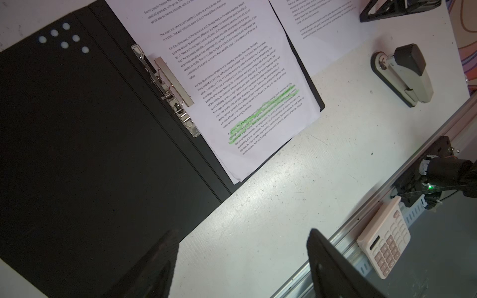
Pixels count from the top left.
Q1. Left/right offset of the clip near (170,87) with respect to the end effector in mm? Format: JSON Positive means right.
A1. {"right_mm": -93}

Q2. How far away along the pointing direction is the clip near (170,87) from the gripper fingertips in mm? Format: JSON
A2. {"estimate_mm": 185}

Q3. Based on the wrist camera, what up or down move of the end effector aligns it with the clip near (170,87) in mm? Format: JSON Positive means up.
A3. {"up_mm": 52}

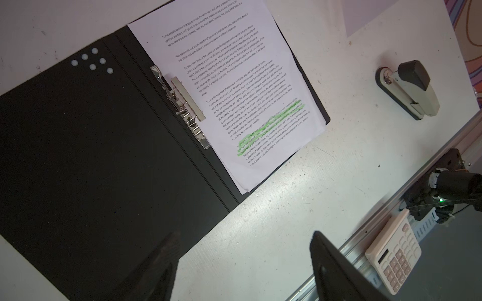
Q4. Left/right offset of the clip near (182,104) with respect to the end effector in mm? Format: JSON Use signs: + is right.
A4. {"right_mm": -82}

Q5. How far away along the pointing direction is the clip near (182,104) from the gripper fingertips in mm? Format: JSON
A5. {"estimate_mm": 185}

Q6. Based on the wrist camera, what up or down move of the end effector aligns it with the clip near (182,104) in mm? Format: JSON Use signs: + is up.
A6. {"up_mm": 32}

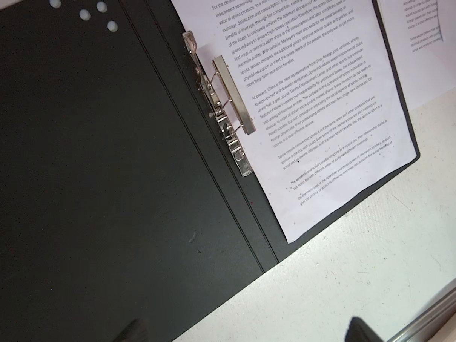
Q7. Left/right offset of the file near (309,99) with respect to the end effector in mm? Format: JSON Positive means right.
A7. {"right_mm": 79}

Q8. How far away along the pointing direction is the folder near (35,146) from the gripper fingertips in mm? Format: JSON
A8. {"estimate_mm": 146}

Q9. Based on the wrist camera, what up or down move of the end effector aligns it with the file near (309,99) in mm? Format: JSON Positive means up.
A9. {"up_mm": 48}

